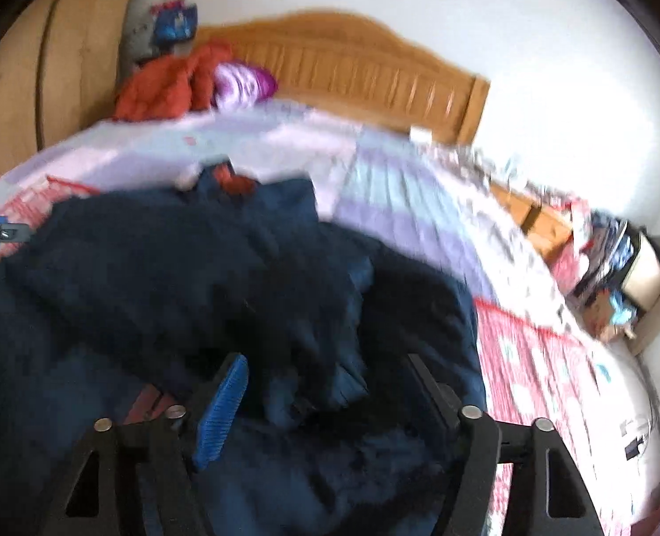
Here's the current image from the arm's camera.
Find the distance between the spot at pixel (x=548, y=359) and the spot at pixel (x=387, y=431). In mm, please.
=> roughly 357 mm
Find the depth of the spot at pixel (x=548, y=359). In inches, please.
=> roughly 12.1 in
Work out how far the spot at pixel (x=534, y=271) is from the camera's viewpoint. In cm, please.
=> roughly 55.6 cm
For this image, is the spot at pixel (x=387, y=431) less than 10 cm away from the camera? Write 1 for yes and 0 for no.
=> 0
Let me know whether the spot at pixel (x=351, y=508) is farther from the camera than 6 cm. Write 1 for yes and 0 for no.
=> 1
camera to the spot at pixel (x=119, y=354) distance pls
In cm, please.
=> roughly 14.4 cm
